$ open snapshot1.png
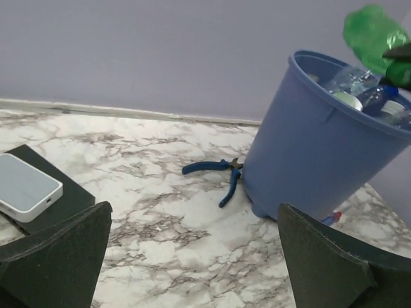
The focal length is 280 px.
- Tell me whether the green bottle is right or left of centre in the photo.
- Right.
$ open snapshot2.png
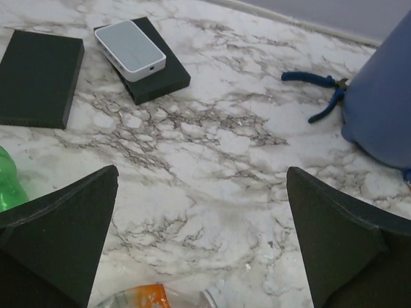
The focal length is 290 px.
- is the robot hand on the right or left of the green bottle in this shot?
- Right.
